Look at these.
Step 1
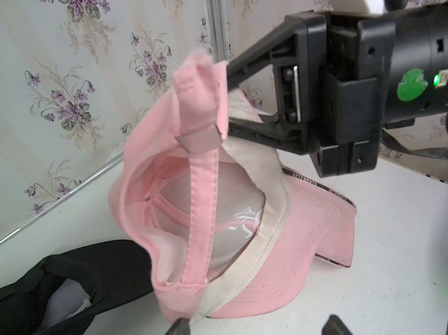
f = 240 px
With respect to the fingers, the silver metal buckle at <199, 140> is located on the left.
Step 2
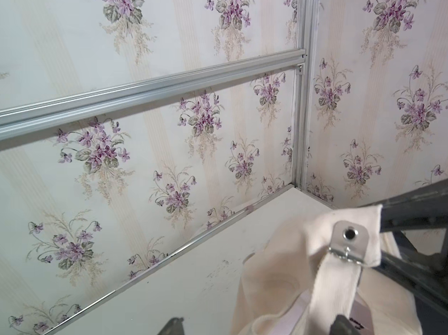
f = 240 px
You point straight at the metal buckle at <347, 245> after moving 44 millimeters to the right and 12 millimeters up.
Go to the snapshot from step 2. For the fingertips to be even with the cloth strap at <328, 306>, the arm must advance 11 millimeters.
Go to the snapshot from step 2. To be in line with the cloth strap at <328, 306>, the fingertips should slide 31 millimeters to the right.
